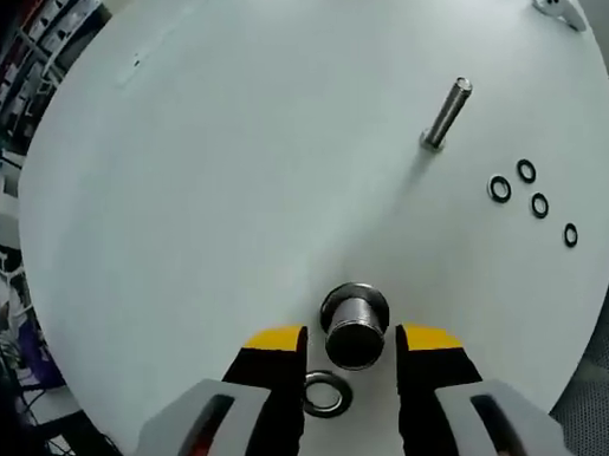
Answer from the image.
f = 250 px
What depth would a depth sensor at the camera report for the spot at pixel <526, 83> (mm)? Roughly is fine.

131

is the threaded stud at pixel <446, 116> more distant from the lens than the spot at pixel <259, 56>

No.

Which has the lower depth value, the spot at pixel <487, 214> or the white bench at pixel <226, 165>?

spot at pixel <487, 214>

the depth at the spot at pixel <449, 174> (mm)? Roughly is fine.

137

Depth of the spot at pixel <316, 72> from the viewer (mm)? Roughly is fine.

167

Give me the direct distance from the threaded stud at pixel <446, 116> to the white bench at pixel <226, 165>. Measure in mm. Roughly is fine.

144

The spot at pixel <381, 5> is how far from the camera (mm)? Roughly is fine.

171

